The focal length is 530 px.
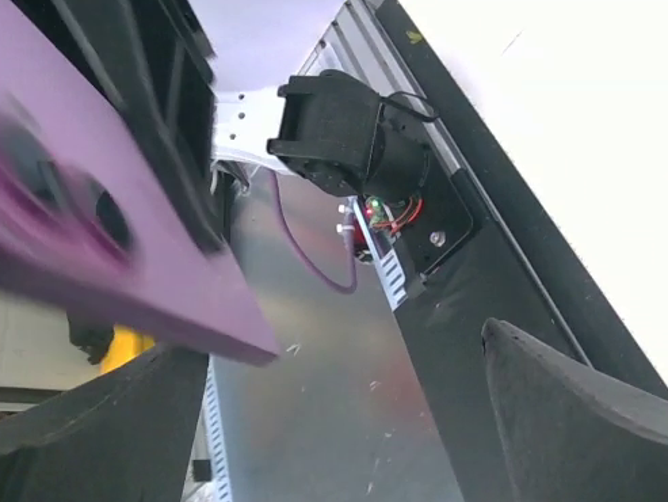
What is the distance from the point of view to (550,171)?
0.396 metres

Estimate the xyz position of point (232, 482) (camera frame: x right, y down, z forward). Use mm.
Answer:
(-126, 287, 646)

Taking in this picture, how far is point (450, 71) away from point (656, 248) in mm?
271

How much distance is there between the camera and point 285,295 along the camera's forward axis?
654 mm

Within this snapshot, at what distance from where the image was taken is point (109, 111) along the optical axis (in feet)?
0.460

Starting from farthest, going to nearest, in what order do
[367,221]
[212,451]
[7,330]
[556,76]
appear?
[7,330] > [212,451] > [367,221] > [556,76]

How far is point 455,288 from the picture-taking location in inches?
17.15

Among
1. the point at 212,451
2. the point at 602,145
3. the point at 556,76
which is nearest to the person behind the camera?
the point at 602,145

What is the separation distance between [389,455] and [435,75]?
36.6 cm

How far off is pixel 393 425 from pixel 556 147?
0.871 ft

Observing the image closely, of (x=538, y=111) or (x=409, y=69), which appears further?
(x=409, y=69)

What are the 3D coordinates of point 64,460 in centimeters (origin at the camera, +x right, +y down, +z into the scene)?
(-3.9, 3.0, 7.5)

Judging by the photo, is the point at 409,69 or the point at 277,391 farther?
the point at 277,391

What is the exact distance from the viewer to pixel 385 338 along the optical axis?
492mm

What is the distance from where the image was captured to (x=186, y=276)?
126 mm

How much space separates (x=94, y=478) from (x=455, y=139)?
455mm

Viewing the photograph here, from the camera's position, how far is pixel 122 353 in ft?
7.907

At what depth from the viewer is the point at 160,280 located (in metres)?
0.109

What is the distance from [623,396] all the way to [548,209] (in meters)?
0.328

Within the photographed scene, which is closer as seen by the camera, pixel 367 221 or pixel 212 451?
pixel 367 221

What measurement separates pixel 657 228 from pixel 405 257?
0.216 metres

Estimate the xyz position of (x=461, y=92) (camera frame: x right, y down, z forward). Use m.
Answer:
(0.119, -0.148, 0.497)

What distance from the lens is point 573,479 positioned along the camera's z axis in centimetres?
8.8
